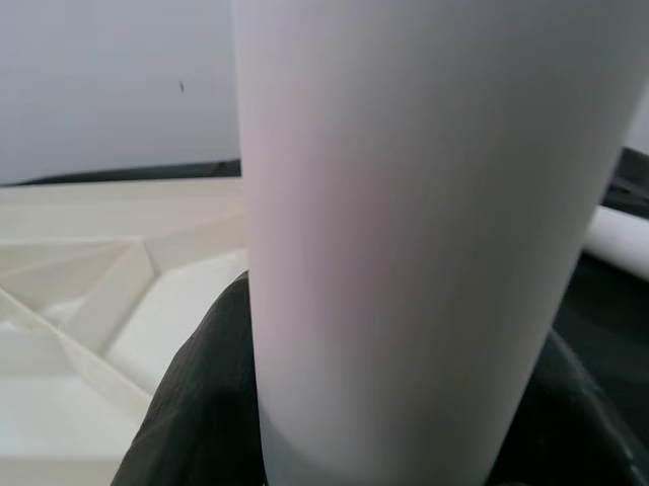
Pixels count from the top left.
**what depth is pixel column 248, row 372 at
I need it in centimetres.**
6cm

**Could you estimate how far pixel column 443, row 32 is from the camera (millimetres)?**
38mm

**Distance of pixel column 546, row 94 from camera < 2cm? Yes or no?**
no

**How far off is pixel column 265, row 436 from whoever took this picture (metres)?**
0.06m

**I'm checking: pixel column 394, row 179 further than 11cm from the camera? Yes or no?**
no

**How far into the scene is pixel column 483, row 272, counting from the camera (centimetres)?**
5cm

